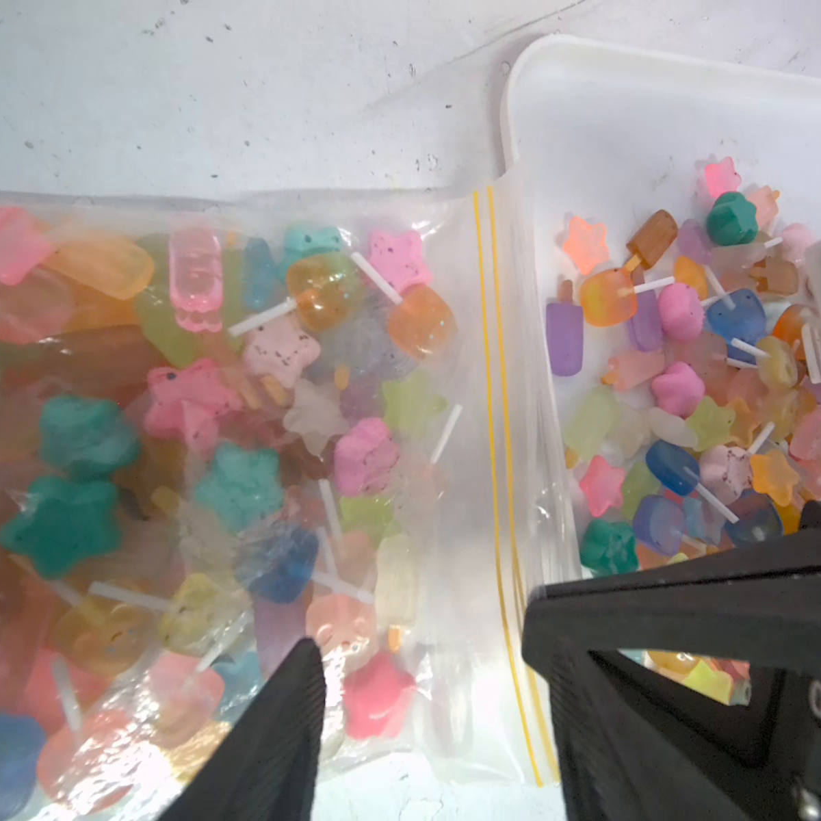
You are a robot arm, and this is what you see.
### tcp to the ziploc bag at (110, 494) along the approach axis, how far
Close to 31 mm.

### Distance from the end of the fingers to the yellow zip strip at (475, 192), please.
approx 153 mm

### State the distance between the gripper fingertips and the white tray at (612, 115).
The fingertips are 213 mm from the white tray.

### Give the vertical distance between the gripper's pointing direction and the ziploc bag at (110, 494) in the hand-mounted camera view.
Just 17 mm up.

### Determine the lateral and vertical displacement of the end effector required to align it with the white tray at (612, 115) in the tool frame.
It's 73 mm right and 103 mm up in the gripper's frame.

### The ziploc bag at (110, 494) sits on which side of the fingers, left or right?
left

